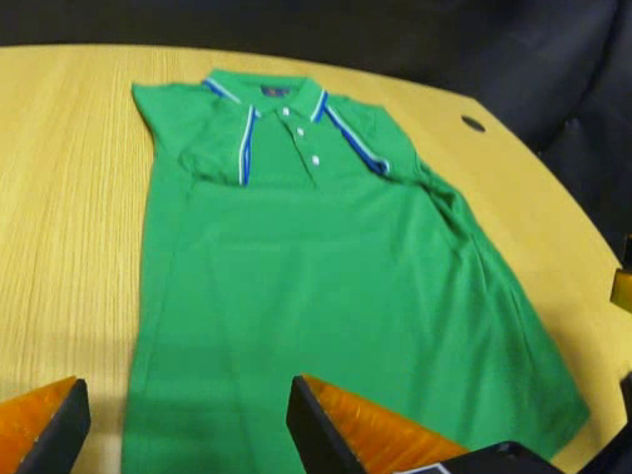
The green shirt at 325,297 appears at a camera distance of 26 centimetres.
Point 77,88 appears at a camera distance of 37 centimetres.
Point 464,236 appears at a camera distance of 36 centimetres.
Point 173,327 appears at a camera distance of 21 centimetres.
Point 49,342 appears at a camera distance of 17 centimetres.
